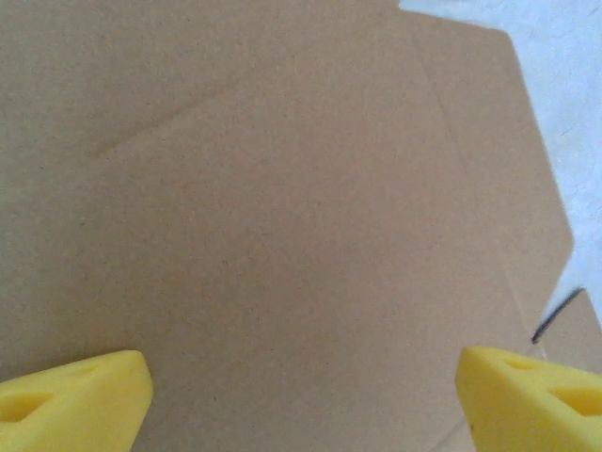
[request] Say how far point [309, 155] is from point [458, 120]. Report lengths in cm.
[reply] 6.0
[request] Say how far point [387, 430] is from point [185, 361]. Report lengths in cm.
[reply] 7.8
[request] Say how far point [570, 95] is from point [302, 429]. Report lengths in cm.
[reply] 16.9
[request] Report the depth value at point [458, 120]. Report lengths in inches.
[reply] 5.1
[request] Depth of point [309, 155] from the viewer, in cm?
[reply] 10.8
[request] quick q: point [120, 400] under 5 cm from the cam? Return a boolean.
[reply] False
